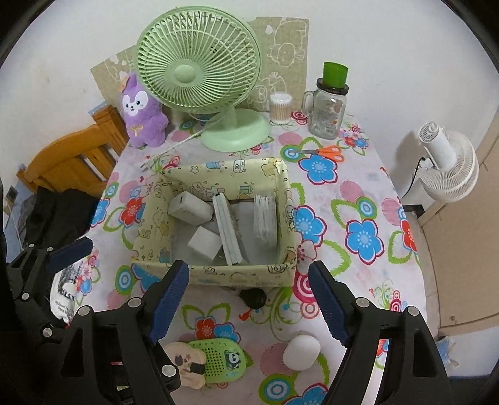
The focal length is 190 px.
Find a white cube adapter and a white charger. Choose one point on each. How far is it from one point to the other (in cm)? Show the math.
White cube adapter: at (204, 242), depth: about 27.4 cm
White charger: at (190, 207), depth: about 27.2 cm
Gap across the image: about 5.6 cm
Depth gap = 27.4 - 27.2 = 0.2 cm
Distance = sqrt(gap across the image^2 + depth gap^2) = sqrt(5.6^2 + 0.2^2) = 5.6 cm
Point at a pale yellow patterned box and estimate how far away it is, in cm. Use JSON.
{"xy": [243, 273], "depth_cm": 18.6}
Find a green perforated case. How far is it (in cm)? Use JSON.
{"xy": [218, 358], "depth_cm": 21.1}
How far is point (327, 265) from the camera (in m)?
0.27
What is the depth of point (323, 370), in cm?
19.2
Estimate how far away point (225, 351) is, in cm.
21.6
